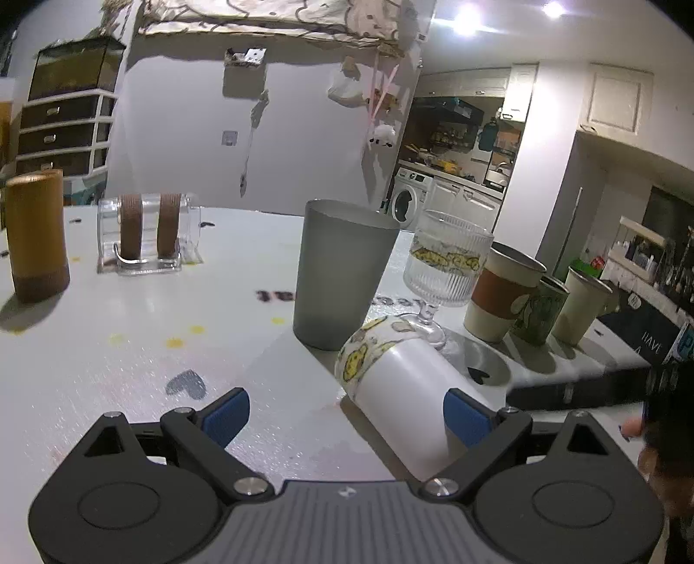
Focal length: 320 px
The white paper cup at (509, 277) is how far from the grey tumbler at (348, 241)? A rough figure will do. Spell it out.
Answer: One hundred ninety-one millimetres.
the grey tumbler, width
A rough figure will do. Spell it out.
Answer: Sixty-four millimetres.
The grey tumbler: how long? A rough figure will do. Spell it out.
Answer: One hundred twenty-seven millimetres.
Which is the far one, the grey tumbler or the white paper cup at (509, 277)?
Answer: The white paper cup.
